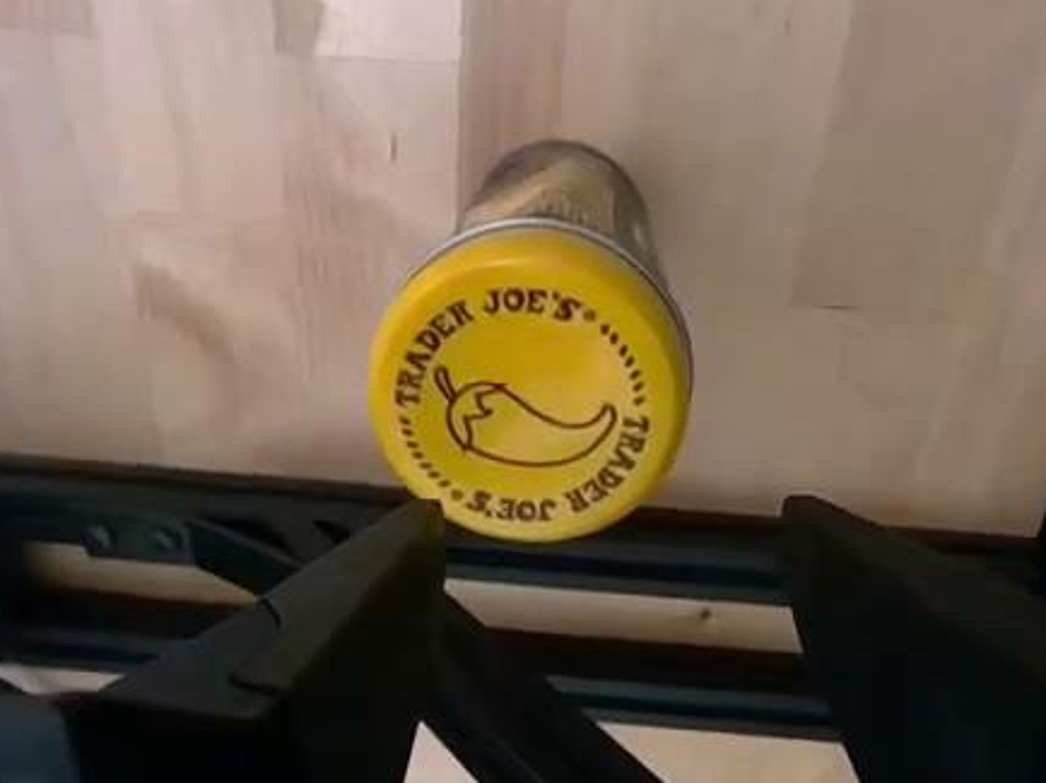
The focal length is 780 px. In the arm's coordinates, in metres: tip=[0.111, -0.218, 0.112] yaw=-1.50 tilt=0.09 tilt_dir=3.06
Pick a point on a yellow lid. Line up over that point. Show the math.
Yellow lid: at (529, 410)
Going straight down, the gripper lands at: (597, 495)
Gap right in the image ≈ -0.010 m
Gap up in the image ≈ 0.014 m
Image right, in the arm's axes = (cos(yaw), sin(yaw)) = (cos(-1.50), sin(-1.50)) = (0.071, -0.997)
Image up, in the arm's axes = (-sin(yaw), cos(yaw)) = (0.997, 0.071)
Move = gap right * image right + gap up * image up = -0.010 * (0.071, -0.997) + 0.014 * (0.997, 0.071) = (0.013, 0.011) m
New position = tip + move = (0.111, -0.218) + (0.013, 0.011) = (0.124, -0.207) m
Distance to move = sqrt(0.013^2 + 0.011^2) = 0.017 m
Lined up already (within 0.02 m)? 0.017 < 0.02, so yes
